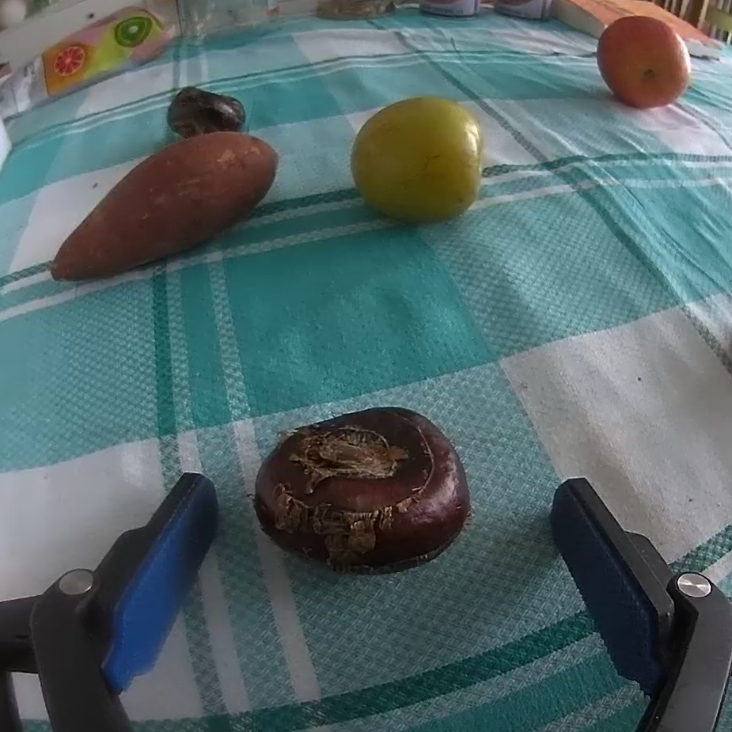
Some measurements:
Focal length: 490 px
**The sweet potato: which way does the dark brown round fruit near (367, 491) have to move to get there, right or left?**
Left.

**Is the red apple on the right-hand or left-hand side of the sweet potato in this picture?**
Right.

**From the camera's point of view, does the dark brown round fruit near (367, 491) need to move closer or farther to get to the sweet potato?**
Farther.

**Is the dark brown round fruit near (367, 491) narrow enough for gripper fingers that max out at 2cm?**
No.

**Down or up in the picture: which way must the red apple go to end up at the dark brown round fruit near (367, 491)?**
Down.

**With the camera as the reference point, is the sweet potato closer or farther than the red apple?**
Closer.

